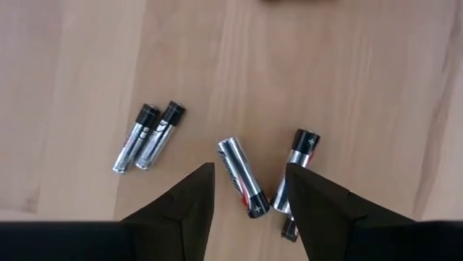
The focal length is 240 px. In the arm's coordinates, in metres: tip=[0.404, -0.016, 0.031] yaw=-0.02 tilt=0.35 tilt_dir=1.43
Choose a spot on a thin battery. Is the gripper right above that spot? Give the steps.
Thin battery: at (172, 114)
Spot straight below the gripper: (249, 166)
Offset right in the image ≈ -0.044 m
Offset up in the image ≈ 0.029 m
Image right, in the arm's axes = (cos(yaw), sin(yaw)) = (cos(-0.02), sin(-0.02)) = (1.000, -0.020)
Image up, in the arm's axes = (-sin(yaw), cos(yaw)) = (0.020, 1.000)
Move = offset right · image right + offset up · image up = -0.044 · (1.000, -0.020) + 0.029 · (0.020, 1.000) = (-0.043, 0.030) m
Target = tip + move = (0.404, -0.016) + (-0.043, 0.030) = (0.361, 0.014) m
Distance to move = √((-0.043)² + 0.030²) = 0.052 m
Lined up (within 0.02 m)? 0.052 ≥ 0.02, so no
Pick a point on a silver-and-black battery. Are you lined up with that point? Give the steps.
Silver-and-black battery: at (253, 198)
Spot straight below the gripper: (249, 166)
Offset right in the image ≈ 0.002 m
Offset up in the image ≈ -0.019 m
Image right, in the arm's axes = (cos(yaw), sin(yaw)) = (cos(-0.02), sin(-0.02)) = (1.000, -0.020)
Image up, in the arm's axes = (-sin(yaw), cos(yaw)) = (0.020, 1.000)
Move = offset right · image right + offset up · image up = 0.002 · (1.000, -0.020) + (-0.019) · (0.020, 1.000) = (0.002, -0.019) m
Target = tip + move = (0.404, -0.016) + (0.002, -0.019) = (0.406, -0.035) m
Distance to move = √(0.002² + (-0.019)²) = 0.019 m
Lined up (within 0.02 m)? 0.019 < 0.02, so yes
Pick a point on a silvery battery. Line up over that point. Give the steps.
Silvery battery: at (304, 142)
Spot straight below the gripper: (249, 166)
Offset right in the image ≈ 0.032 m
Offset up in the image ≈ 0.013 m
Image right, in the arm's axes = (cos(yaw), sin(yaw)) = (cos(-0.02), sin(-0.02)) = (1.000, -0.020)
Image up, in the arm's axes = (-sin(yaw), cos(yaw)) = (0.020, 1.000)
Move = offset right · image right + offset up · image up = 0.032 · (1.000, -0.020) + 0.013 · (0.020, 1.000) = (0.032, 0.012) m
Target = tip + move = (0.404, -0.016) + (0.032, 0.012) = (0.436, -0.004) m
Distance to move = √(0.032² + 0.012²) = 0.034 m
Lined up before the move (within 0.02 m)? 0.034 ≥ 0.02, so no
